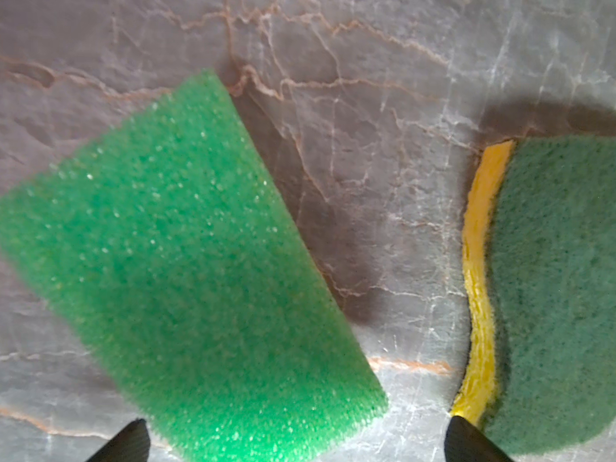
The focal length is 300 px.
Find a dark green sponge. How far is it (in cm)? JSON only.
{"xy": [567, 295], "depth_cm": 10.5}
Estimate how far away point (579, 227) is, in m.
0.10
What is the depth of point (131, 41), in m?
0.09
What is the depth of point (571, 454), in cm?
16.4
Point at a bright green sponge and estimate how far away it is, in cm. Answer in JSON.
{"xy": [177, 284], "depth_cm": 8.5}
